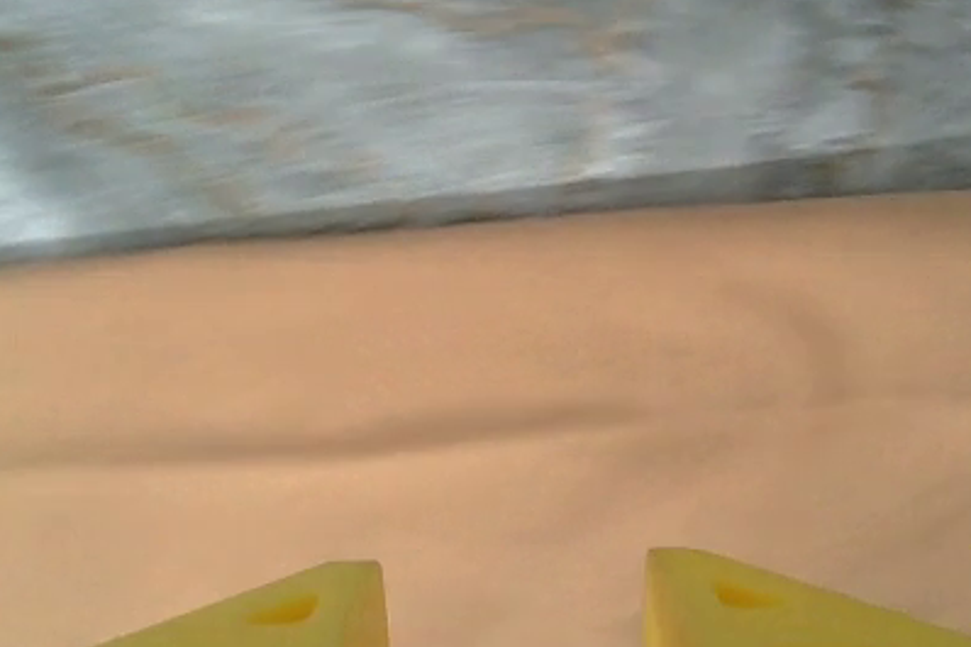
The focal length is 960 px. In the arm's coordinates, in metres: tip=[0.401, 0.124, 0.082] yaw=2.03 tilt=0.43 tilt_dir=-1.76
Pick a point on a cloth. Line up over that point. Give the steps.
Cloth: at (452, 384)
Going straight down, the gripper lands at: (647, 384)
Offset right in the image ≈ -0.034 m
Offset up in the image ≈ -0.003 m
Image right, in the arm's axes = (cos(yaw), sin(yaw)) = (cos(2.03), sin(2.03)) = (-0.443, 0.896)
Image up, in the arm's axes = (-sin(yaw), cos(yaw)) = (-0.896, -0.443)
Move = offset right · image right + offset up · image up = -0.034 · (-0.443, 0.896) + (-0.003) · (-0.896, -0.443) = (0.018, -0.029) m
Target = tip + move = (0.401, 0.124) + (0.018, -0.029) = (0.419, 0.095) m
Distance to move = √(0.018² + (-0.029)²) = 0.034 m
Lined up before the move (within 0.02 m)? 0.034 ≥ 0.02, so no
